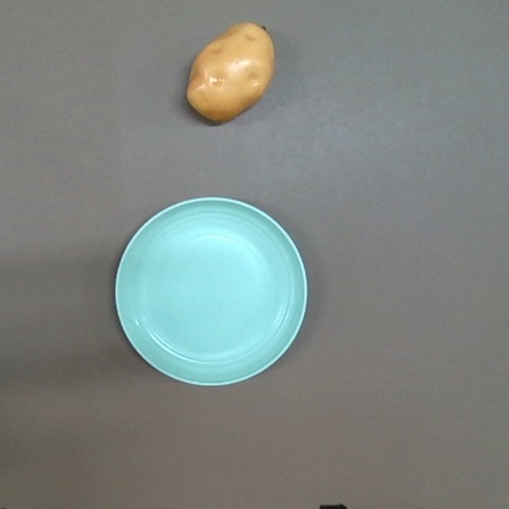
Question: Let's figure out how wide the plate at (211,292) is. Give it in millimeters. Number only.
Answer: 202

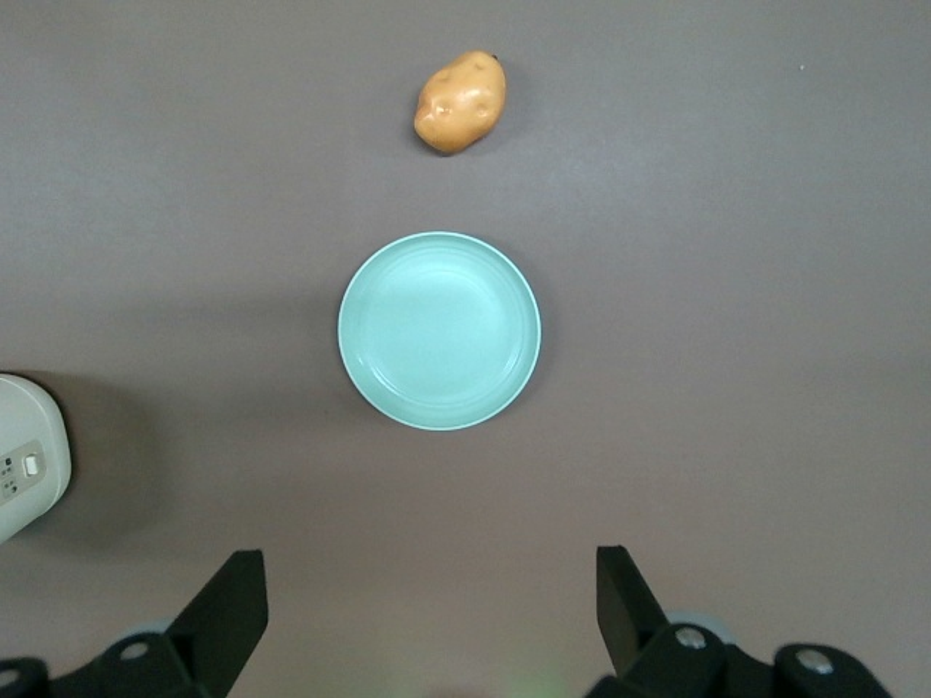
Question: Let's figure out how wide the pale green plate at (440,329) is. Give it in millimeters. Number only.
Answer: 201

